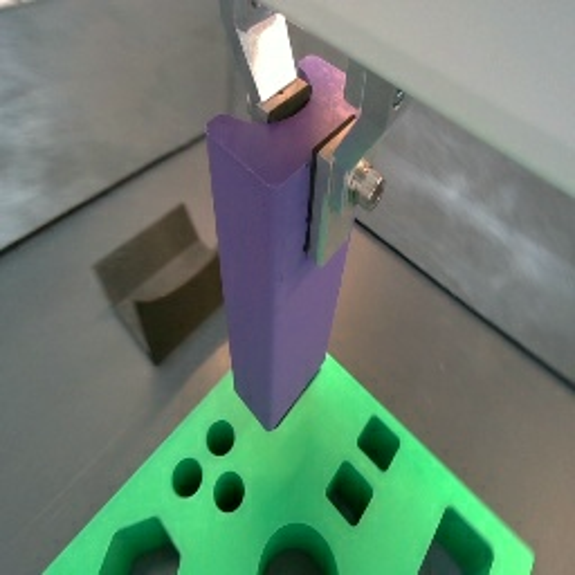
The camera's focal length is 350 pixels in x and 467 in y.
### depth of the surface at (403, 519)
[cm] Leave out the unit.
24

### Estimate depth: the surface at (266, 223). [cm] Leave out the unit.
13

### Judge whether the surface at (340, 37) lies more than 5.1 cm away from the camera. True or false?
true

### quick q: the surface at (322, 142) farther from cam than the surface at (149, 488)? True or false?
false

### Calculate the distance from the surface at (322, 142) to the surface at (149, 488). [cm] Leave out the unit.
22

### How far off is the surface at (403, 519) from the surface at (340, 37) in cm? Leave out the unit.
24

### The surface at (398, 57) and the surface at (515, 387): which of them is farther from the lens?
surface at (515, 387)

### Say how far the surface at (515, 387) is from the surface at (266, 223). [cm] Leave out the unit.
35

